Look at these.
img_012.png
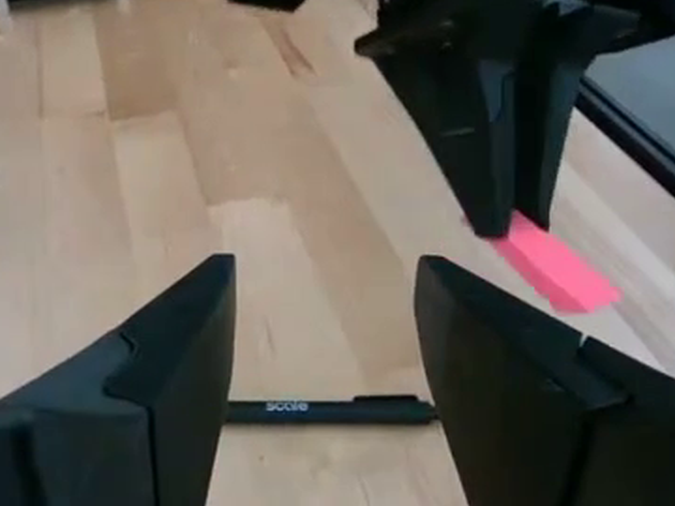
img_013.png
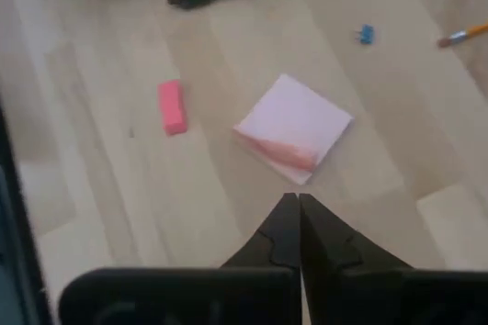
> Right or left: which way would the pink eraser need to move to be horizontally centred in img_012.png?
left
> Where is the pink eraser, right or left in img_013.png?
left
